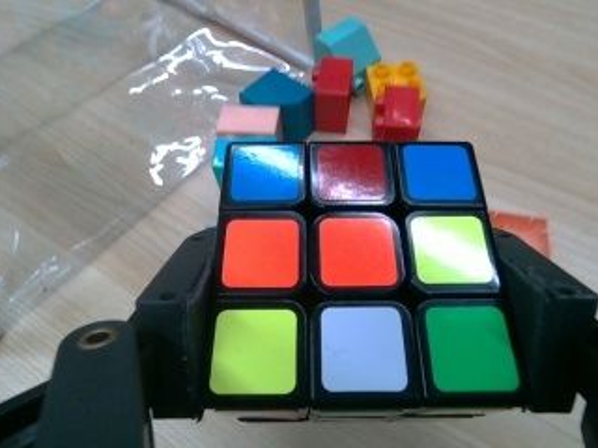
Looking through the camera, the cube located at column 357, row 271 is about 3 in away.
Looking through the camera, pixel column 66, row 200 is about 9 in away.
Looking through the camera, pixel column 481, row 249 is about 3 in away.
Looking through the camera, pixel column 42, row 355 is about 7 in away.
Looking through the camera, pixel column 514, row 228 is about 7 in away.
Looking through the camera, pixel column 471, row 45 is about 11 in away.
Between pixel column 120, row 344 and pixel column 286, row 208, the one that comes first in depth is pixel column 120, row 344.
